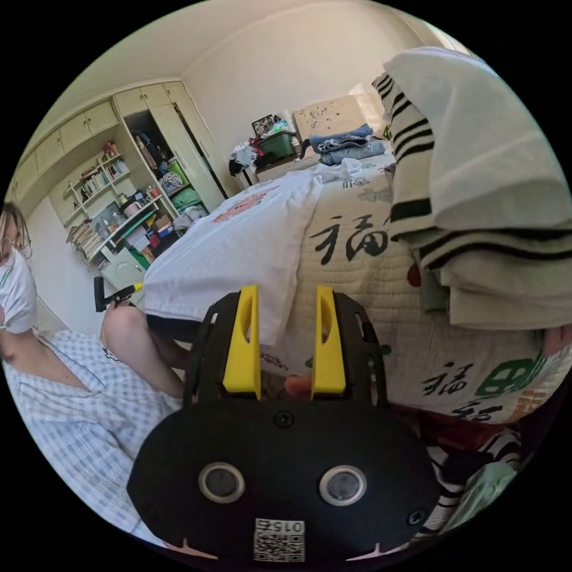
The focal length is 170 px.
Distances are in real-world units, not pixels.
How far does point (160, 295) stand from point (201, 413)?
0.431 meters

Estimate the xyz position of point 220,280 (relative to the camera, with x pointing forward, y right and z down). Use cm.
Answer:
(26.7, -11.2, -1.5)

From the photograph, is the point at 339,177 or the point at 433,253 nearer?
the point at 433,253

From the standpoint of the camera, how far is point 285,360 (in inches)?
11.09

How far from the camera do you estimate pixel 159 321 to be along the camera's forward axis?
327mm

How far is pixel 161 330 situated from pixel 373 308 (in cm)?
42.0

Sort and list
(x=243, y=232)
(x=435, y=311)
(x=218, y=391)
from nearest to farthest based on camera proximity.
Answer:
(x=218, y=391)
(x=435, y=311)
(x=243, y=232)

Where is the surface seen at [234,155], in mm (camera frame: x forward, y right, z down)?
(1905, -772, -1940)

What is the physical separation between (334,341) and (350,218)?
9.59 inches

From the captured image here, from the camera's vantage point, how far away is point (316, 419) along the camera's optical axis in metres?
0.044

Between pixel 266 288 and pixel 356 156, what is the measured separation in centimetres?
78.1

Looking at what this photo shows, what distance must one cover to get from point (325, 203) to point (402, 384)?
360mm

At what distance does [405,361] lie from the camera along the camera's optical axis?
0.522 feet

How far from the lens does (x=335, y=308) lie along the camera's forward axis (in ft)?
0.319

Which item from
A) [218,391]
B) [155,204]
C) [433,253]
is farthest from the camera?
[155,204]

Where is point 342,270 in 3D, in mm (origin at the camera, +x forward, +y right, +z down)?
(203, 69, -25)

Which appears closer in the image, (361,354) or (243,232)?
(361,354)

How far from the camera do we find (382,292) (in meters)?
0.169

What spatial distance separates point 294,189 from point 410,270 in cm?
44.3

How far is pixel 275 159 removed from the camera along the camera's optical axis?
1.934m

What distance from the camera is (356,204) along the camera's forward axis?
28.3cm

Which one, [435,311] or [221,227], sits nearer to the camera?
[435,311]

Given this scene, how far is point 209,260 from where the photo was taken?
328 mm
